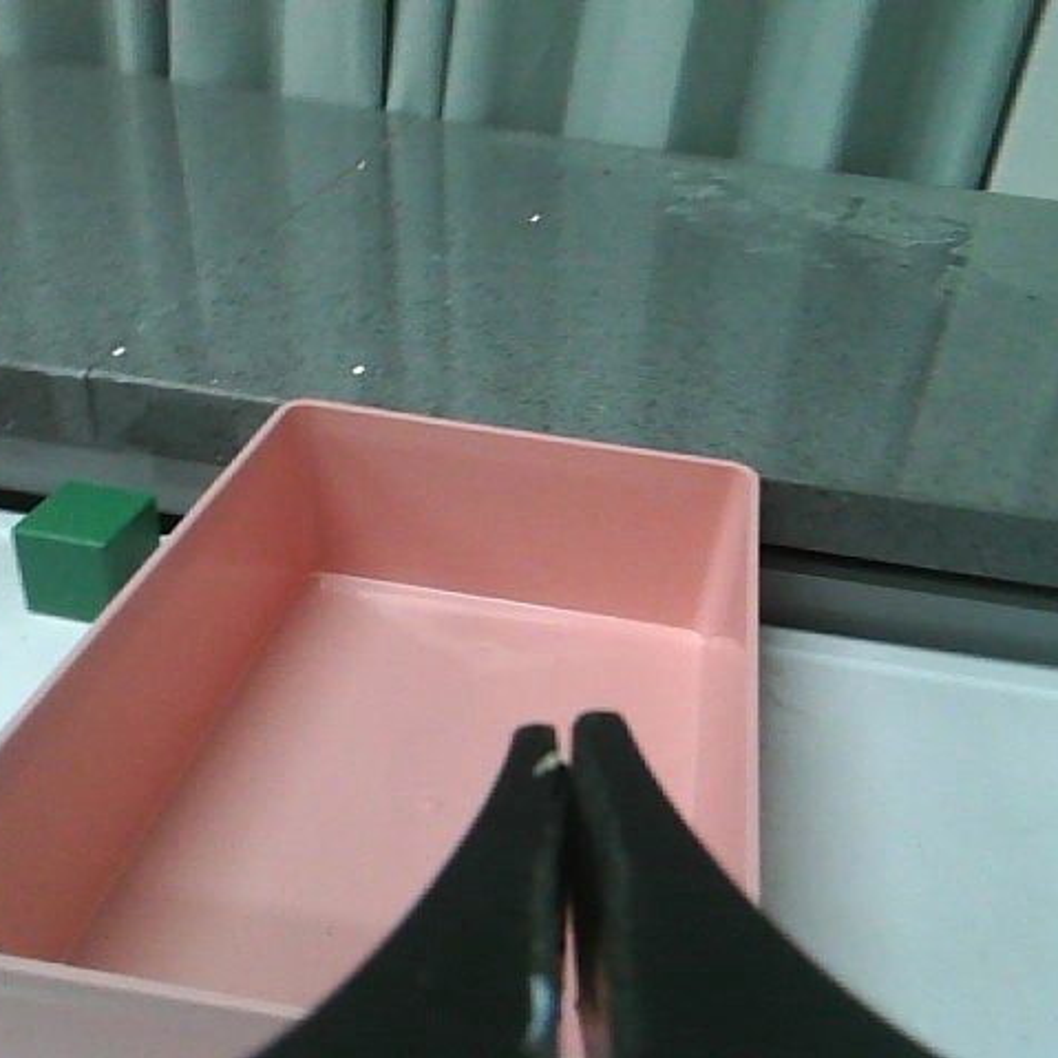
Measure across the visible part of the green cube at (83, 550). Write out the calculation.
True size ≈ 6.8 cm
Endpoints: (72, 618), (94, 485)
Size in pixels = √((94 − 72)² + (618 − 485)²) = 135 px
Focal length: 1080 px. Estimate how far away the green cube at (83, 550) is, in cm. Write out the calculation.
Depth = focal length × true size / size in pixels = 1080 × 6.8 / 135 = 54.4 cm
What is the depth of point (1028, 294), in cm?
81.8
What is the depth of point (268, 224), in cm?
79.1
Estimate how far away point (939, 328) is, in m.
0.742
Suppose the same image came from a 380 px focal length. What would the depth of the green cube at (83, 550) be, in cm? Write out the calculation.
Depth = focal length × true size / size in pixels = 380 × 6.8 / 135 = 19.1 cm
